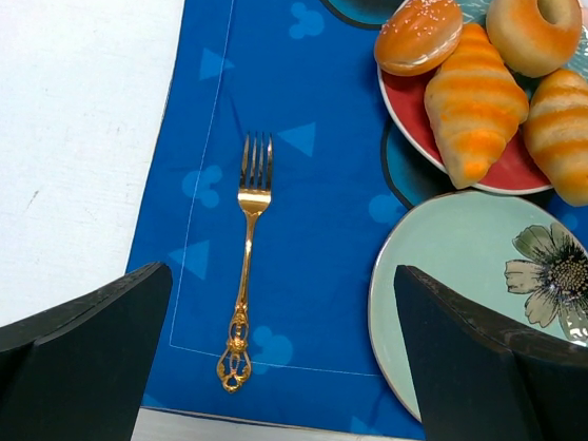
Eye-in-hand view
direct distance the blue mat seen at [304, 233]–the spot at pixel [329, 18] - 8.1 in
viewer distance to the fork seen at [245, 254] - 13.2 in
the spot at pixel [23, 77] camera range - 14.2 in
nearer the camera, the spot at pixel [80, 411] or the spot at pixel [557, 302] - the spot at pixel [80, 411]
the blue mat seen at [304, 233] depth value - 13.5 in
distance between the spot at pixel [287, 282] and the fork seen at [245, 254] - 1.6 in
estimated depth of the spot at pixel [329, 18] - 15.3 in
